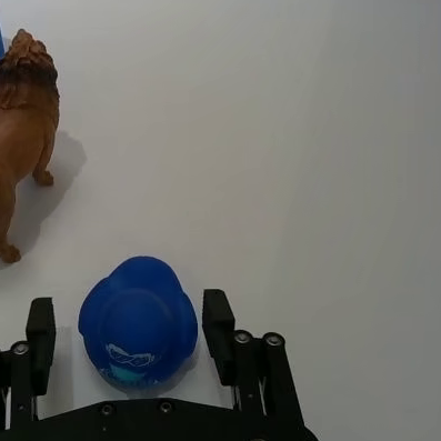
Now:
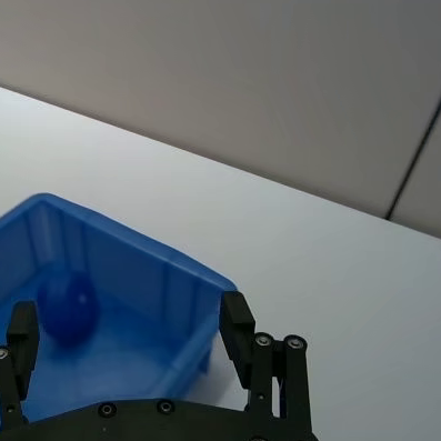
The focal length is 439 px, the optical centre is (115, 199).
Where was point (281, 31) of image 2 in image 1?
out of view
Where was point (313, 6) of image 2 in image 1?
out of view
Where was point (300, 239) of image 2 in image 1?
out of view
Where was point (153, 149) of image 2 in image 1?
out of view
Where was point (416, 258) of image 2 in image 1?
out of view
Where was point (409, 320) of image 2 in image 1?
[205, 4]
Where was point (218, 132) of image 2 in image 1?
out of view
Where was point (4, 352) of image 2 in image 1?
on the gripper
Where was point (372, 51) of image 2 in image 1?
out of view
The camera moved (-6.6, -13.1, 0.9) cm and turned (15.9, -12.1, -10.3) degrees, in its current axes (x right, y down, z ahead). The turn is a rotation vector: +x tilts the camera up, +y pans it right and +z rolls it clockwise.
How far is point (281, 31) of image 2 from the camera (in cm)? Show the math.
Match in image 1: out of view, so can't triangulate
Depth by eye ~ 40.8 cm
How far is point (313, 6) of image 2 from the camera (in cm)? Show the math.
Match in image 1: out of view, so can't triangulate
Depth by eye ~ 38.2 cm
